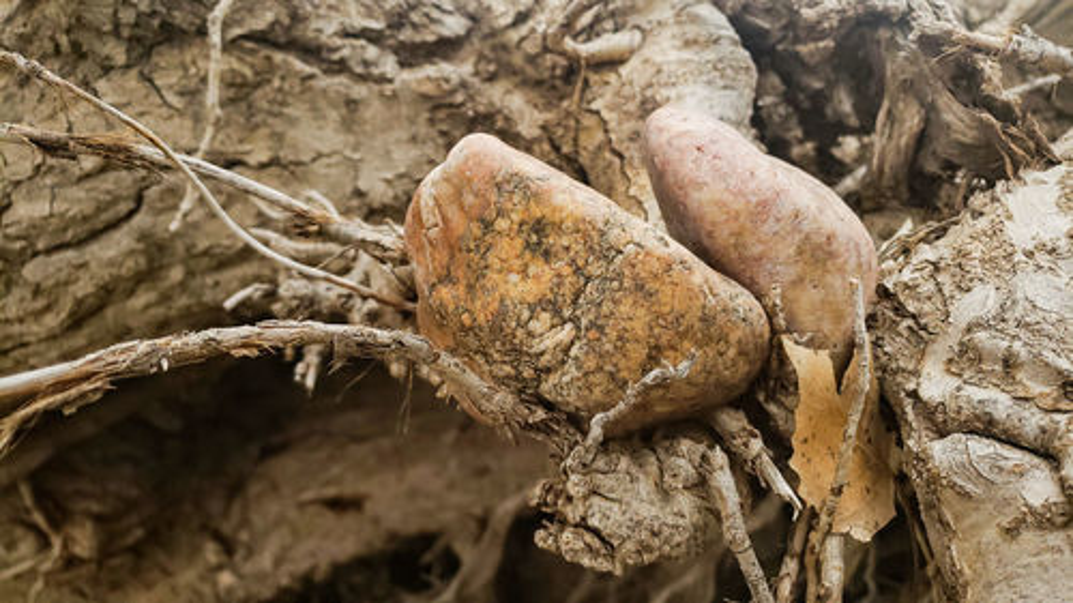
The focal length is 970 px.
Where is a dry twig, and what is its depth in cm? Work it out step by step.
Location: (752, 451)
Opposite edges: (717, 408), (799, 511)
Span in pixels = √((799 − 717)² + (511 − 408)²) = 132 px
Physical span ≈ 3.4 cm
Depth = focal length × physical span / span in pixels = 970 × 3.4 / 132 = 25.0 cm
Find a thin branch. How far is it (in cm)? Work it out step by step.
Location: (850, 417)
Opposite edges: (825, 537), (859, 282)
Span in pixels = √((859 − 825)² + (537 − 282)²) = 257 px
Physical span ≈ 6.2 cm
Depth = focal length × physical span / span in pixels = 970 × 6.2 / 257 = 23.4 cm
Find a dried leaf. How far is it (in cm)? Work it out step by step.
Location: (827, 443)
Opposite edges: (788, 337), (870, 539)
Span in pixels = √((870 − 788)² + (539 − 337)²) = 218 px
Physical span ≈ 5.5 cm
Depth = focal length × physical span / span in pixels = 970 × 5.5 / 218 = 24.5 cm
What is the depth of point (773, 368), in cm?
25.4
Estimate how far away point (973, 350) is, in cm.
24.3
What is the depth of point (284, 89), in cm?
33.9
